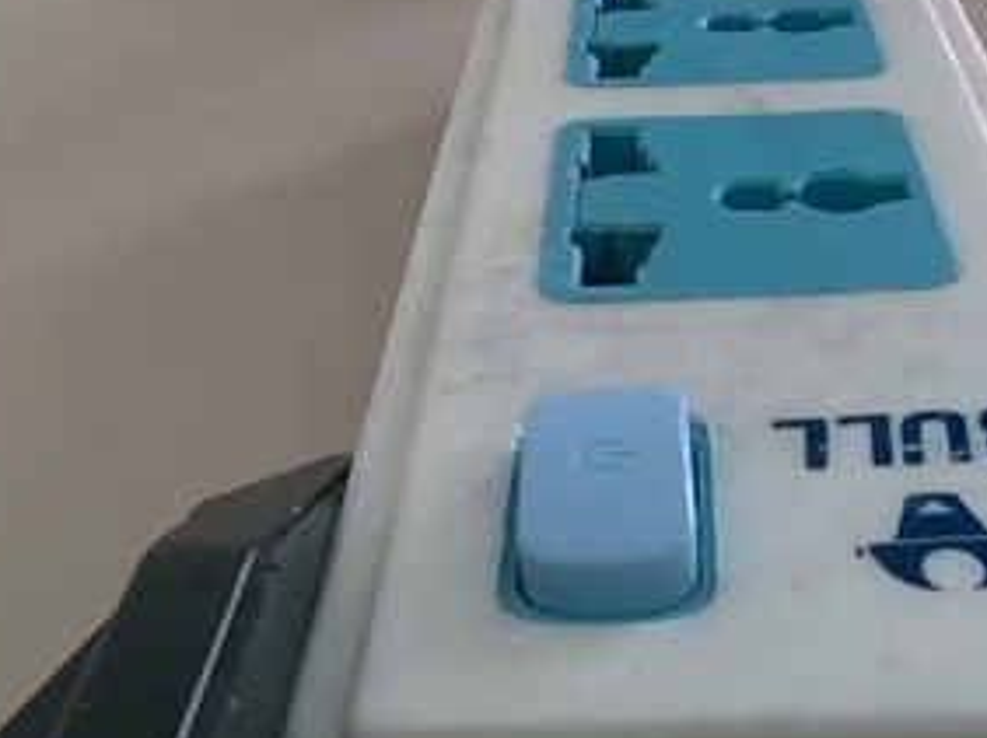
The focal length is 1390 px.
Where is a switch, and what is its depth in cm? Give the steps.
Position in the image: (603, 473)
Edge pixels: (516, 505), (698, 505)
Apparent size = 698 - 516 = 182 px
Physical size: about 1.1 cm
Depth = focal length * physical size / apparent size = 1390 * 1.1 / 182 = 8.4 cm
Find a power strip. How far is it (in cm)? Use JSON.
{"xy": [789, 638], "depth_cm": 7.7}
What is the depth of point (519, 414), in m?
0.10
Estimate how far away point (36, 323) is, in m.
0.17
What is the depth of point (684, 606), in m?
0.08
